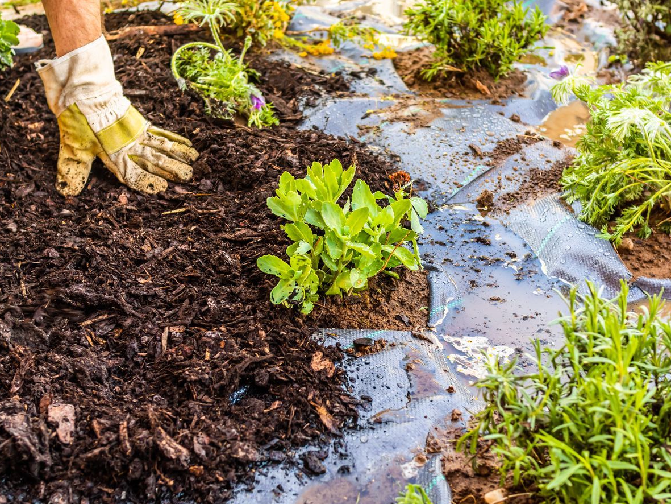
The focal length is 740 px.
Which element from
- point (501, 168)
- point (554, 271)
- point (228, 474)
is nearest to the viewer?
point (228, 474)

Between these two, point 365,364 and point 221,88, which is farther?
point 221,88

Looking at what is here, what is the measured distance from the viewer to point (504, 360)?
2.21 meters

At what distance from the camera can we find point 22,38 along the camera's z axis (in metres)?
3.81

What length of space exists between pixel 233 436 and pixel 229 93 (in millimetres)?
1767

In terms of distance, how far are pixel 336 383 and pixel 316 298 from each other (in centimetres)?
30

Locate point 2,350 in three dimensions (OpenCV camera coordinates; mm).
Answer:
(-917, 270, 2053)

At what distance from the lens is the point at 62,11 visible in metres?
2.80

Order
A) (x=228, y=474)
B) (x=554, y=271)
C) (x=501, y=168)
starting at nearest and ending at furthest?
(x=228, y=474), (x=554, y=271), (x=501, y=168)

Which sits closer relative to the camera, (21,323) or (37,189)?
(21,323)

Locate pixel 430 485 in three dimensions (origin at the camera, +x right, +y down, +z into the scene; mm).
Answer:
(230, 564, 1799)

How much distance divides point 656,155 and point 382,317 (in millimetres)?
1207

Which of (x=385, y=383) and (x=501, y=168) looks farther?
(x=501, y=168)

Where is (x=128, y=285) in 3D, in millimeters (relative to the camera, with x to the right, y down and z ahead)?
(-643, 103, 2316)

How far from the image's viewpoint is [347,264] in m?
2.24

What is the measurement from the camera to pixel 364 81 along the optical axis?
3.70m

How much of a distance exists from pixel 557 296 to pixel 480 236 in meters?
0.41

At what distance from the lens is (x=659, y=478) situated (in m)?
1.51

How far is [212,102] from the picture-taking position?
3230 millimetres

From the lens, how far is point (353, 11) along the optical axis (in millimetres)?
4496

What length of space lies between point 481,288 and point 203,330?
949mm

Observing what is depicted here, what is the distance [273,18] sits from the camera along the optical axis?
3722mm

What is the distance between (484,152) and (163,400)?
5.93 ft
